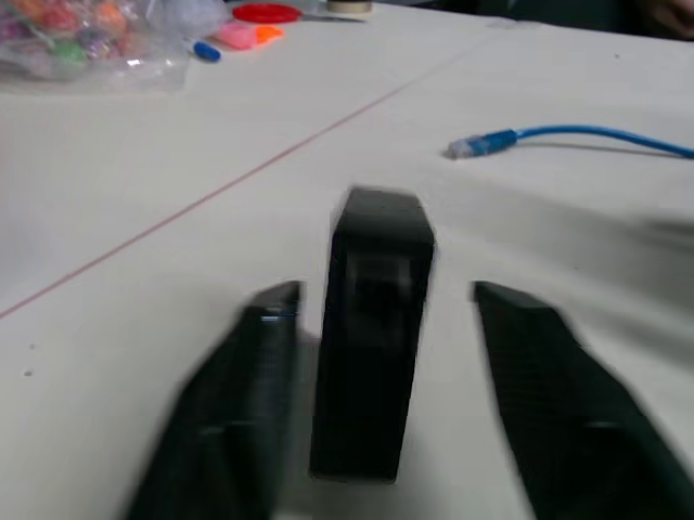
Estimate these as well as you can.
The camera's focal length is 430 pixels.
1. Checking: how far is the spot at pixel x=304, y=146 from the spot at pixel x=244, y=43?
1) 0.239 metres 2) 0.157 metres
1)
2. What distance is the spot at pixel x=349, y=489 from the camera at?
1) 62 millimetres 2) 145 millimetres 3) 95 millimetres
3)
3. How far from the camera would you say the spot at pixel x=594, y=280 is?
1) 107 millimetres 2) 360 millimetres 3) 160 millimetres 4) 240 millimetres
3)
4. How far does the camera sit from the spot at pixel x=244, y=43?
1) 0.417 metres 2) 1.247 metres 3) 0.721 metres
1)
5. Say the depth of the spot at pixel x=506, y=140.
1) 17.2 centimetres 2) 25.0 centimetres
2)
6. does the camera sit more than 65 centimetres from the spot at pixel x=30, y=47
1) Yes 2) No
2)
